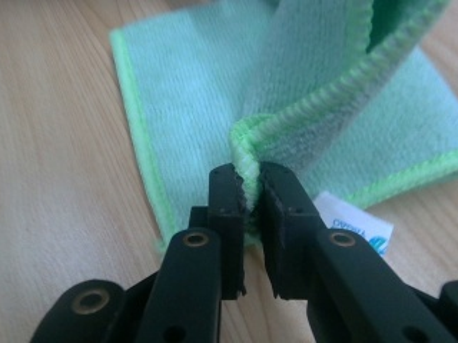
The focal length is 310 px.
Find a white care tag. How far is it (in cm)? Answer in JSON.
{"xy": [342, 216], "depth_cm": 9.1}
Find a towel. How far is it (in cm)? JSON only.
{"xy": [296, 83], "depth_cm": 9.6}
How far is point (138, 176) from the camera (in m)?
0.14
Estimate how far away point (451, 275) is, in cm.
10.8
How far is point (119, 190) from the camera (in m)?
0.13
